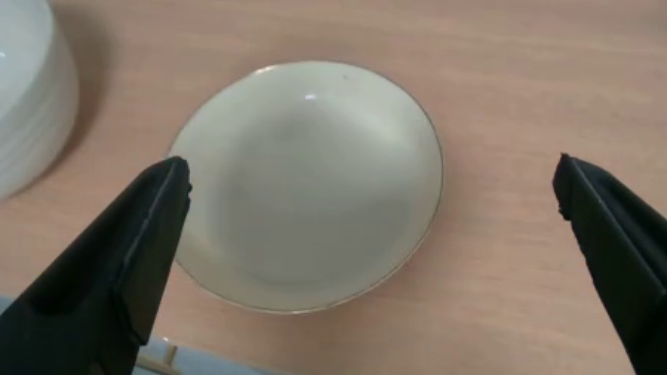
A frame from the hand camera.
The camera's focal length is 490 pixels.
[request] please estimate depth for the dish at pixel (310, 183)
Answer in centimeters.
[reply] 30.2
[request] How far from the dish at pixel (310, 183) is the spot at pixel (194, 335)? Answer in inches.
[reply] 4.3
